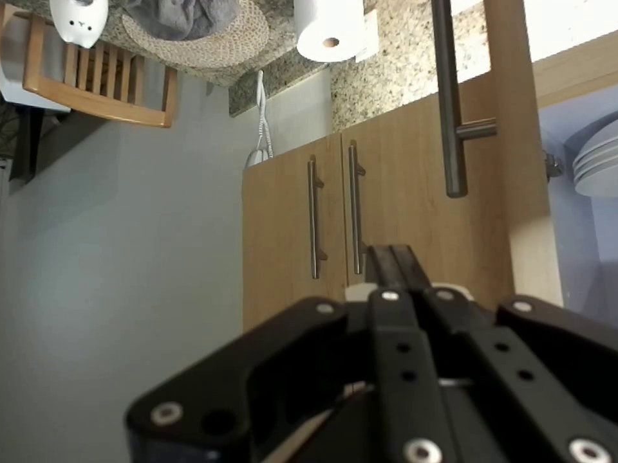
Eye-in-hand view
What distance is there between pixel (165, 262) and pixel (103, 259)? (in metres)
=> 0.61 m.
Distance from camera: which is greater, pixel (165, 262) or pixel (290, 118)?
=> Pixel (165, 262).
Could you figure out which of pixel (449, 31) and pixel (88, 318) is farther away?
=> Pixel (88, 318).
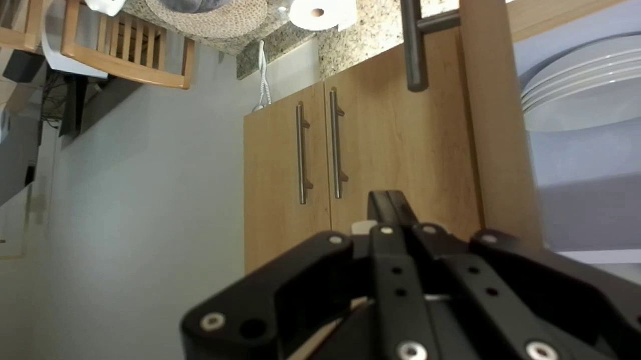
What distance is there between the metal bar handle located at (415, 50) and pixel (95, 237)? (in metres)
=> 2.96 m.
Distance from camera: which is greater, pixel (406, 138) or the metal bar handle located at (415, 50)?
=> Pixel (406, 138).
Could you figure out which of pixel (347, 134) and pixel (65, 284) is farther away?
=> Pixel (65, 284).
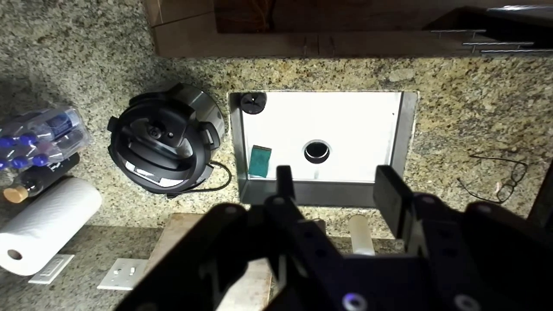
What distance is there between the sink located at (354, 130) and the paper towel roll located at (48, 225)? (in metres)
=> 0.95 m.
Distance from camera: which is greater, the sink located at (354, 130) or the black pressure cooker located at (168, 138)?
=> The sink.
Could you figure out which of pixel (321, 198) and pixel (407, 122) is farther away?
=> Pixel (321, 198).
